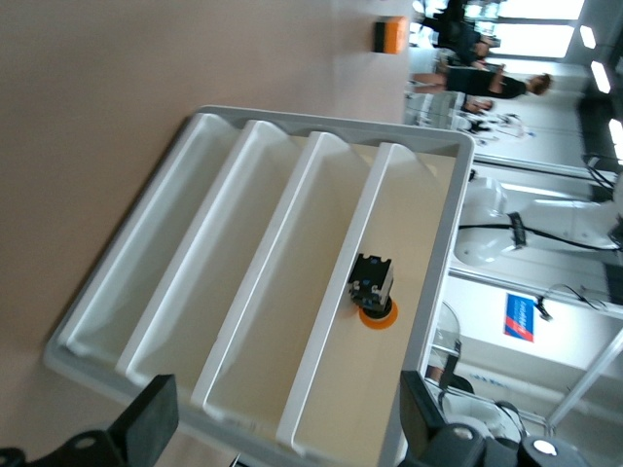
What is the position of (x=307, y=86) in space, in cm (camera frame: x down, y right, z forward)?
(-26.1, -1.3, 64.7)

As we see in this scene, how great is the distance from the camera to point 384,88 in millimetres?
1136

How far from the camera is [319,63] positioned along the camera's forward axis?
674 millimetres

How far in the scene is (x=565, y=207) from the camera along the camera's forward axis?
2.524 feet

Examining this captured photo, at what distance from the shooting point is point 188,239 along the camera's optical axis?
0.313 meters

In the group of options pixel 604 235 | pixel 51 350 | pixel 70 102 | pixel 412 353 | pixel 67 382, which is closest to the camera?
pixel 412 353

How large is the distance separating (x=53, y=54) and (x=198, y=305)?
21.2 cm

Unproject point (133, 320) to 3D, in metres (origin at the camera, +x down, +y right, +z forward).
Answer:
(0.076, -0.166, 0.344)

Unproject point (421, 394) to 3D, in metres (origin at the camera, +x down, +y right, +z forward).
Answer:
(0.053, 0.036, 0.128)

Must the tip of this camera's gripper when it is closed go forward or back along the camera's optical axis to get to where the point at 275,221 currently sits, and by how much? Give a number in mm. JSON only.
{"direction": "forward", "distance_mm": 142}

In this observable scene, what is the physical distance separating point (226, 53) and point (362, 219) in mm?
278

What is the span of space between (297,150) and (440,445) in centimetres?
31.4

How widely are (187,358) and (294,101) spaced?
454 mm

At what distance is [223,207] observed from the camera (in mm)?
341

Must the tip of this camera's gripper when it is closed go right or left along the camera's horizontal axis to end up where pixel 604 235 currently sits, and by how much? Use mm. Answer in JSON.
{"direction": "right", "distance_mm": 549}

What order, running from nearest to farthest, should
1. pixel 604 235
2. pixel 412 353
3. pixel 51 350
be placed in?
pixel 412 353 → pixel 51 350 → pixel 604 235

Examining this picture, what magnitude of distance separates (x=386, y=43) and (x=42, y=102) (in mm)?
824

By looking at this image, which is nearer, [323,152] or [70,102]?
[70,102]

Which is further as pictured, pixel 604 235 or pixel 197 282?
pixel 604 235

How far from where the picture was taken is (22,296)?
0.911ft

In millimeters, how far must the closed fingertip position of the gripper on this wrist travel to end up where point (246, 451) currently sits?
119

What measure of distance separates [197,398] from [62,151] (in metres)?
0.208

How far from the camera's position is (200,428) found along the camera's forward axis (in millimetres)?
252

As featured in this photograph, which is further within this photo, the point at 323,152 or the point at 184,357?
the point at 323,152

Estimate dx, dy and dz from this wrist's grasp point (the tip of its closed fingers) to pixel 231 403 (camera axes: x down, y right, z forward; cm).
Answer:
(5.9, -5.0, 10.9)

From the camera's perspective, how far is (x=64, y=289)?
30.8cm

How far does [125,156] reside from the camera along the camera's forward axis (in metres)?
0.334
